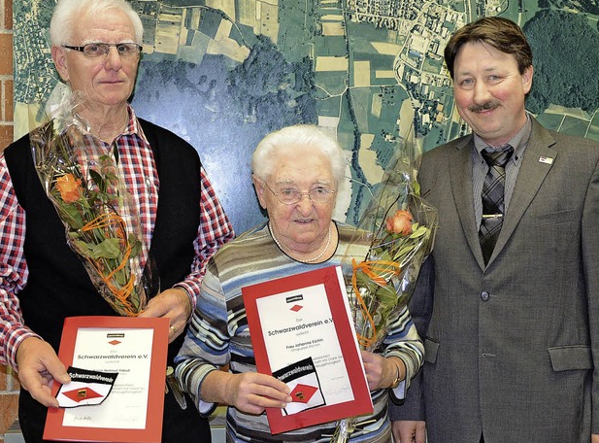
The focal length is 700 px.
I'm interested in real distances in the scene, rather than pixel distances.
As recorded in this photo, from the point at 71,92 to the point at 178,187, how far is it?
0.41m

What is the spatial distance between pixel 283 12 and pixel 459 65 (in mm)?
853

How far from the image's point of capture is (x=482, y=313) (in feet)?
6.83

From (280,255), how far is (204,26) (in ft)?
3.93

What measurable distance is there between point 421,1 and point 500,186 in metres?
0.98

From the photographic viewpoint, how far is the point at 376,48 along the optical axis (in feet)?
9.06

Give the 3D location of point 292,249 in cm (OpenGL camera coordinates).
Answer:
(-2, -8, -191)

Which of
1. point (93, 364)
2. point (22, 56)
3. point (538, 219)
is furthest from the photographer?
point (22, 56)

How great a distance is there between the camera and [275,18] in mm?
2716

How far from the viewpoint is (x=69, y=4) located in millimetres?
2002

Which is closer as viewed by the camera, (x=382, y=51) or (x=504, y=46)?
(x=504, y=46)

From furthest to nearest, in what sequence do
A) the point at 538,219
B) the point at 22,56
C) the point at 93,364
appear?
the point at 22,56 → the point at 538,219 → the point at 93,364

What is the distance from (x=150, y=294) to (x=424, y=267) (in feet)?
2.84

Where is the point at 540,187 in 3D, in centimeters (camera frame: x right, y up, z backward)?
(72, 10, -210)

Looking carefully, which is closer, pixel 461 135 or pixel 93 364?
pixel 93 364

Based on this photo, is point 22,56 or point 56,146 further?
point 22,56

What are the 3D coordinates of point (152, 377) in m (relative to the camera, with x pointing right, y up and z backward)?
(-0.36, -0.38, -1.72)

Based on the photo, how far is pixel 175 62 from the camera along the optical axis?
106 inches

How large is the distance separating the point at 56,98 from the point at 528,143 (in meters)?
1.43

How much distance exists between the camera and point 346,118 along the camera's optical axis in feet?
9.09

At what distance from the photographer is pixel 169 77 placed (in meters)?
2.71

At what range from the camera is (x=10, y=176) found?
1.92 m

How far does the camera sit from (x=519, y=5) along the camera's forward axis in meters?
2.80
